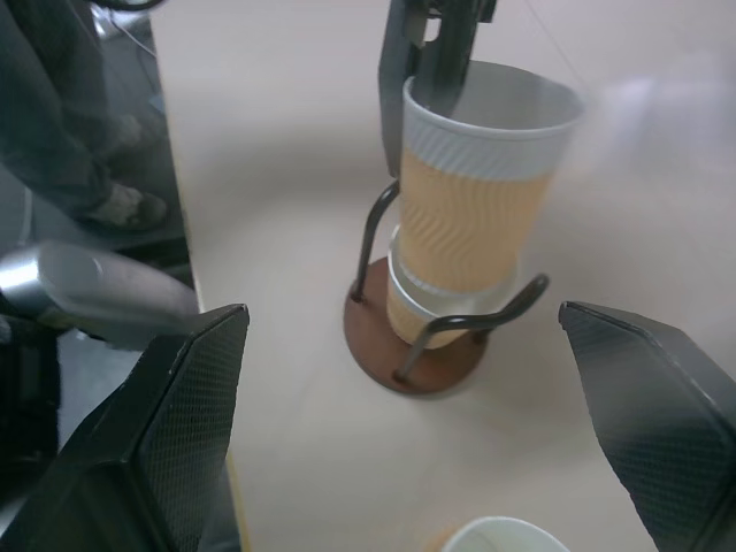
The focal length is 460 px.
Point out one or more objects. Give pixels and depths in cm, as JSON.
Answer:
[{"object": "top cup", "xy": [483, 183], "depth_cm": 16.2}, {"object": "holder", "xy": [415, 347], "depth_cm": 25.5}]

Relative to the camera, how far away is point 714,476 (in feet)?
0.203

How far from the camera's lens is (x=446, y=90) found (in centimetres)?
17.8

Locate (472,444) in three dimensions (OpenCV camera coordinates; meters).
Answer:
(0.070, 0.107, 0.291)

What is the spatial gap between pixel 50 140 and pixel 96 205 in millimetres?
192

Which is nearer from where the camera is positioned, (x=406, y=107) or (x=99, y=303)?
(x=406, y=107)

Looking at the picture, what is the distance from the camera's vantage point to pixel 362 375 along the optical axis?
0.305 meters

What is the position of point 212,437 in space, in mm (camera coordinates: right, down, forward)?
(-26, 28, 79)

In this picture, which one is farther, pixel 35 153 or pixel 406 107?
pixel 35 153

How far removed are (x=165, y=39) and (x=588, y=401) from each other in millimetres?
482

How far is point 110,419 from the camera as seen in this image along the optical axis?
0.199ft

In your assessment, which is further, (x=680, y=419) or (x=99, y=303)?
(x=99, y=303)

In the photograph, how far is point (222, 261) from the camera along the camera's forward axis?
0.335 metres

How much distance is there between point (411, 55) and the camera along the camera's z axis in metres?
0.186

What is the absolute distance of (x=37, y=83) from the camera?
29.74 inches

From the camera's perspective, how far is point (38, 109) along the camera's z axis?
77.5 cm

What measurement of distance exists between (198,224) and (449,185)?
0.239m
